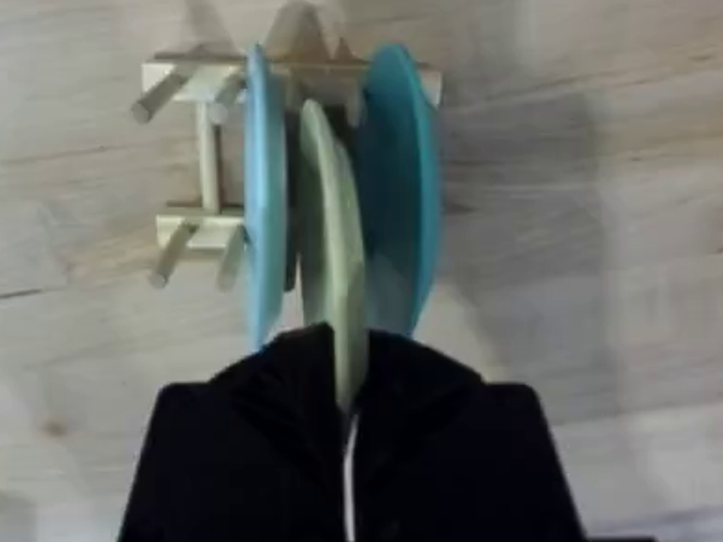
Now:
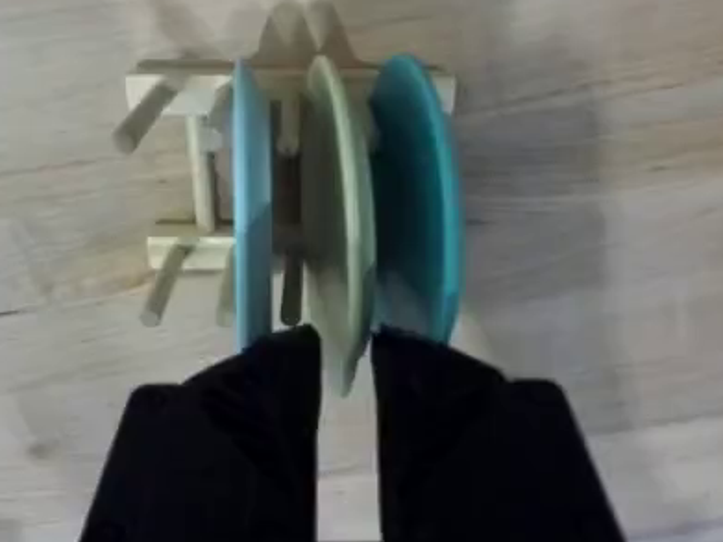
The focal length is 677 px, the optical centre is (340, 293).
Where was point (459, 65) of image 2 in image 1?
[448, 61]
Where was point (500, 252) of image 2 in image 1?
[489, 238]
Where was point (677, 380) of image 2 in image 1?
[661, 365]
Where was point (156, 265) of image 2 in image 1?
[163, 242]
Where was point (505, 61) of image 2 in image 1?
[491, 58]
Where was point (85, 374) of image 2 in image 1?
[100, 353]
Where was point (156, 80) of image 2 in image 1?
[169, 68]
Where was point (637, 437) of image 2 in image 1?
[625, 423]
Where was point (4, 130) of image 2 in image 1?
[34, 118]
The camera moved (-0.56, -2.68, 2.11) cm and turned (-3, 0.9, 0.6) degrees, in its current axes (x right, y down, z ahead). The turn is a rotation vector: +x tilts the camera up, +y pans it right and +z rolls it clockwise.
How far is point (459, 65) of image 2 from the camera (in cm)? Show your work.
Same point in image 1: (448, 61)
Lens distortion: small
Corrected for the turn = (448, 61) rotated by (3, -0.9, -0.6) degrees = (436, 20)
Shift in y = 20 - 65 = -45 px
Pixels from centre = 20 - 293 = -273 px
Depth = (focal length × move down - pixels from centre × move ahead) / shift = (677 × (-2.68) - (-273) × 2.11) / (-45) = (-1814.36 - (-576.03)) / (-45) = -1238.33 / (-45) = 27.5 cm
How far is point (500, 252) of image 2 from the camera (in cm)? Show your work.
Same point in image 1: (489, 238)
Lens distortion: small
Corrected for the turn = (489, 238) rotated by (3, -0.9, -0.6) degrees = (478, 201)
Shift in y = 201 - 252 = -51 px
Pixels from centre = 201 - 293 = -92 px
Depth = (focal length × move down - pixels from centre × move ahead) / shift = (677 × (-2.68) - (-92) × 2.11) / (-51) = (-1814.36 - (-194.12)) / (-51) = -1620.24 / (-51) = 31.8 cm
